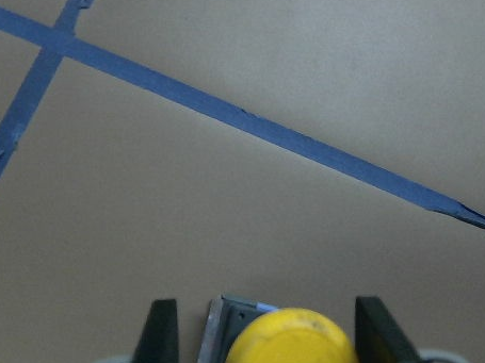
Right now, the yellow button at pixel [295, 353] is 3 cm from the gripper tips.
